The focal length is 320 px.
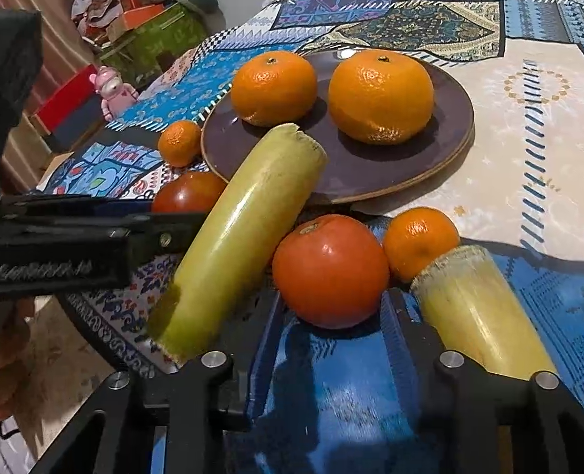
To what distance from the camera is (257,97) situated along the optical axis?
20.7cm

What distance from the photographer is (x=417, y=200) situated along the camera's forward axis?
164 millimetres

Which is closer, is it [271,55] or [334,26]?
[271,55]

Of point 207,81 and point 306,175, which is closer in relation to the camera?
point 306,175

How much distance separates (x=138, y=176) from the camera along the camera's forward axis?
0.814 ft

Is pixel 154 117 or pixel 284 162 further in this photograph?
pixel 154 117

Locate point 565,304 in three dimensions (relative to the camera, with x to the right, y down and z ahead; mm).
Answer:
(120, 33, 104)

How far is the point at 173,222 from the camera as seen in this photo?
0.439 ft

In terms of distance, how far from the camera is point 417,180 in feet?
0.51

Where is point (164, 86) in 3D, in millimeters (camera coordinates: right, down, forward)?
(-454, -504, 973)

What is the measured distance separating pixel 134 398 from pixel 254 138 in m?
0.20

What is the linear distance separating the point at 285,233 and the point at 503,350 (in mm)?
96

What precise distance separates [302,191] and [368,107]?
2.87 inches

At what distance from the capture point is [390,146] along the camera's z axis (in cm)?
19.3

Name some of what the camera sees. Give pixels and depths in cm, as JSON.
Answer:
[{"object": "patchwork cloth", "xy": [574, 186], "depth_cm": 12.7}, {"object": "dark round plate", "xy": [449, 118], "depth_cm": 18.7}, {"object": "pink toy", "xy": [114, 84], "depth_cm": 83.7}]

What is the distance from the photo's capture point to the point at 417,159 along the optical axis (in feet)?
0.58

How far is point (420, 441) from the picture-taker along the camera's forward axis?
0.10m

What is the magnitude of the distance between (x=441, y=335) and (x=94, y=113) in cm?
116.2
